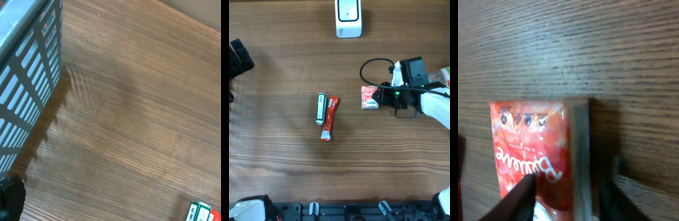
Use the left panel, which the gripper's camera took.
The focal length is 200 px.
Operator: Where does the basket @ <0, 94> sit relative to the end effector, in its frame, along all three axes?
Robot: Left: 3.6 inches, then up: 0.8 inches, then forward: 2.7 inches
